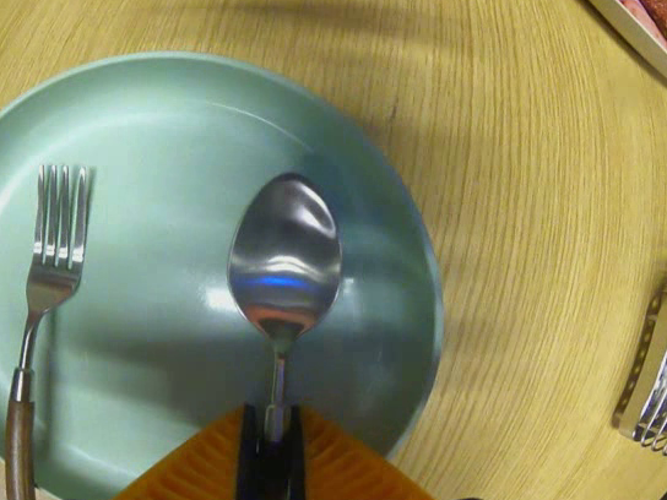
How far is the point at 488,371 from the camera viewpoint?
17.9cm

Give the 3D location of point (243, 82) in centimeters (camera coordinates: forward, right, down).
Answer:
(13.6, -3.2, -7.2)

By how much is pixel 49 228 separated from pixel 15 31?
0.518 ft

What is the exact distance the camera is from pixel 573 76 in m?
0.184

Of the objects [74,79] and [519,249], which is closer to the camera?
[74,79]

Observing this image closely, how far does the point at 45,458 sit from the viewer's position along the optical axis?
12.9cm

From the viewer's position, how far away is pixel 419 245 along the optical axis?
0.140m

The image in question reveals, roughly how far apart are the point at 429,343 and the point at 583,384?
0.126m

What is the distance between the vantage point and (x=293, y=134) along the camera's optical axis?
15.0 cm

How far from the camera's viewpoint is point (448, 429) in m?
0.178

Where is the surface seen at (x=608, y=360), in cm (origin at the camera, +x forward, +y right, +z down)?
(18.5, 16.4, 7.2)

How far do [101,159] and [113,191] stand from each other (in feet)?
0.058

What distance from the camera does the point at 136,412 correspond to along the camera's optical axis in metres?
0.151

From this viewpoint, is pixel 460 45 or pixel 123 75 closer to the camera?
pixel 123 75

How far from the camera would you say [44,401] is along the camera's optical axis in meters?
0.142

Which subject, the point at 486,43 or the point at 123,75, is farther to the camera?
the point at 486,43

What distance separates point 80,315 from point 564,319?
234 millimetres

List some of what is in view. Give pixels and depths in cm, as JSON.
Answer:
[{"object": "light wood-grain bench", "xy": [522, 197], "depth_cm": 18.0}, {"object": "pale mint-green plate", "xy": [167, 112], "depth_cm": 14.7}, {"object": "shiny silver spoon", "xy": [285, 265], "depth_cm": 14.4}, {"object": "silver fork", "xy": [54, 253], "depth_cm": 14.3}]
